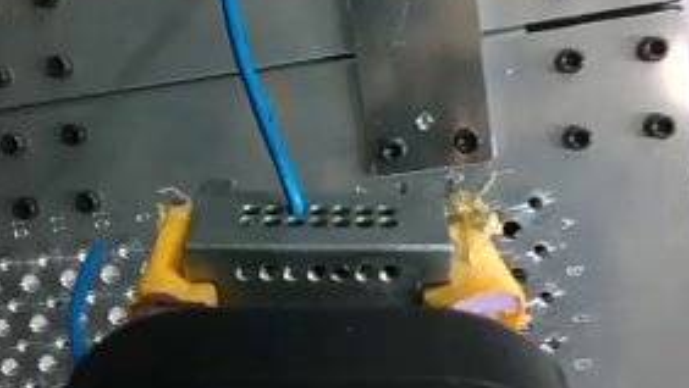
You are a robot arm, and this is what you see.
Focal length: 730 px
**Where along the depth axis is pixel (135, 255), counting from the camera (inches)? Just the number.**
13.2

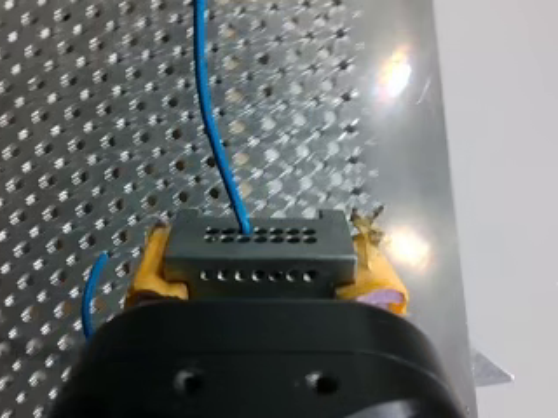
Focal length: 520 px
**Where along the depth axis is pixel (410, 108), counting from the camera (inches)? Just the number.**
14.0

